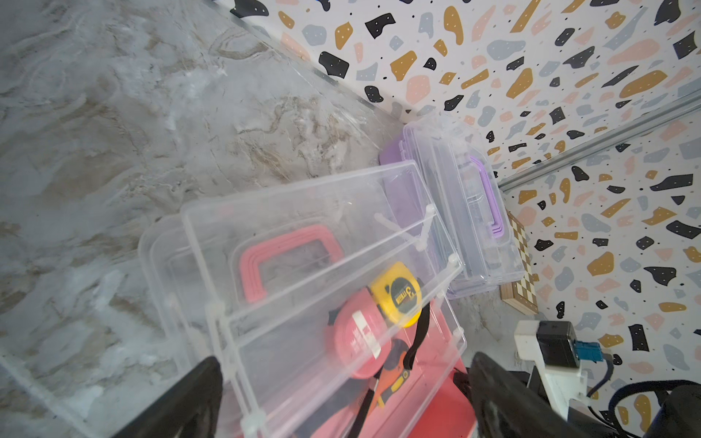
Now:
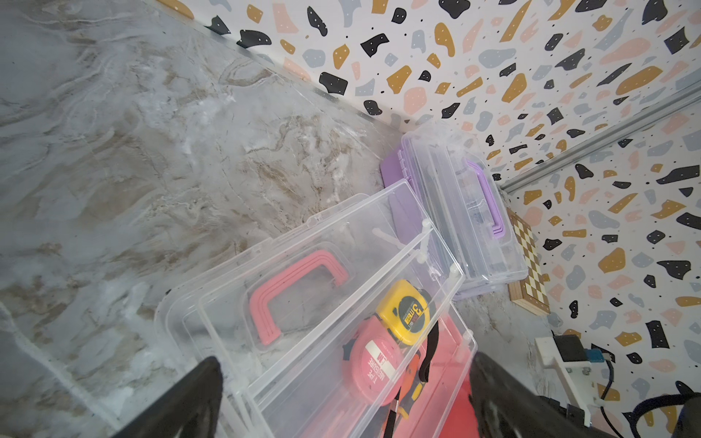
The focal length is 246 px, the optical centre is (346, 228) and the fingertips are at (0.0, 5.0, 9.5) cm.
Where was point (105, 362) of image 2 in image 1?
[71, 358]
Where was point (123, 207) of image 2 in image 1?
[95, 186]
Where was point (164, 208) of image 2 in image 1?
[143, 188]
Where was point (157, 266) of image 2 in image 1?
[134, 253]
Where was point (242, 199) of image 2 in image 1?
[232, 183]
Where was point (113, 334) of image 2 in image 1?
[80, 328]
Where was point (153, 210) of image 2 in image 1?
[130, 190]
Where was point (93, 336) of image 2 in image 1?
[56, 329]
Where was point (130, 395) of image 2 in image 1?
[100, 394]
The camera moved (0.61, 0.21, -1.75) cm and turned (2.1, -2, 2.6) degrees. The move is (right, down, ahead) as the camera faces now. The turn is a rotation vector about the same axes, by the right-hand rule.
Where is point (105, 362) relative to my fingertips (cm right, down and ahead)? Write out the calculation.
In image 1: (71, 358)
Lens distortion: small
With the camera's turn undone = (71, 358) rotated by (-2.1, 2, -2.6) degrees = (90, 377)
Shift in x = 90 - 105 = -15 px
Pixels from centre = 90 - 346 = -256 px
Depth = (focal length × move right - pixels from centre × move ahead) / shift = (246 × 0.61 - (-256) × (-1.75)) / (-15) = (150.06 - 448) / (-15) = -297.94 / (-15) = 19.9 cm
Right of the camera ≈ -19.6 cm
Down from the camera ≈ 10.1 cm
Offset = (right, down, depth) - fingertips = (-19.6, 10.1, 19.9) - (0.0, 5.0, 9.5) = (-19.6, 5.1, 10.4) cm
Would closing now pinch that exact spot? no
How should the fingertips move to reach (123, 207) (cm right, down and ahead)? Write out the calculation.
In image 1: (95, 186)
Lens distortion: small
With the camera's turn undone = (95, 186) rotated by (-2.1, 2, -2.6) degrees = (112, 207)
Shift in x = 112 - 123 = -11 px
Pixels from centre = 112 - 346 = -234 px
Depth = (focal length × move right - pixels from centre × move ahead) / shift = (246 × 0.61 - (-234) × (-1.75)) / (-11) = (150.06 - 409.5) / (-11) = -259.44 / (-11) = 23.6 cm
Right of the camera ≈ -21.5 cm
Down from the camera ≈ -1.9 cm
Offset = (right, down, depth) - fingertips = (-21.5, -1.9, 23.6) - (0.0, 5.0, 9.5) = (-21.5, -6.9, 14.1) cm
Would closing now pinch that exact spot? no
